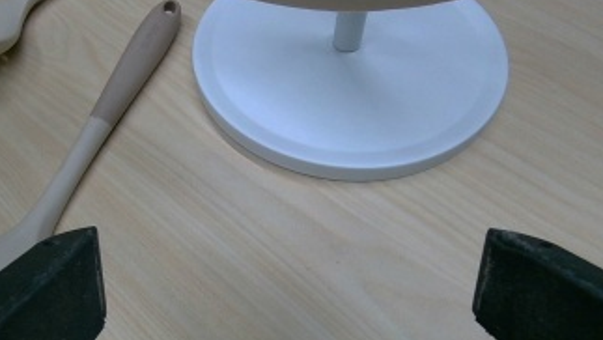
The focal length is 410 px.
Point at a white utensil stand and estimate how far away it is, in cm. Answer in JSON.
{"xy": [353, 96], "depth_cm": 25.1}
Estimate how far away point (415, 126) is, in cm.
23.9
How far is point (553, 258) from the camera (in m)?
0.076
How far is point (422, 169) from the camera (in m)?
0.237
